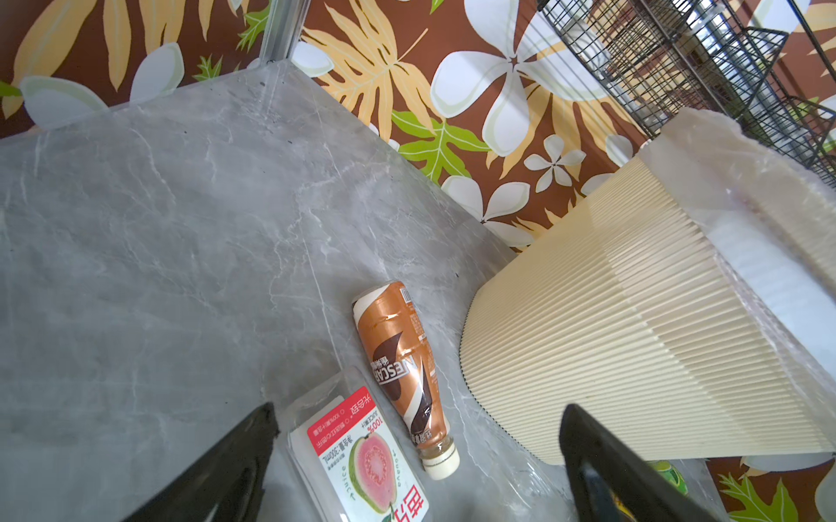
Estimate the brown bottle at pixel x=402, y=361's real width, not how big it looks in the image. roughly 1.9 inches
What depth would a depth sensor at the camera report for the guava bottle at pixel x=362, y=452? Depth: 7.8 inches.
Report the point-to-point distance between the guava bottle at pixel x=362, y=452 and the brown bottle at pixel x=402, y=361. Around 2.8 inches.
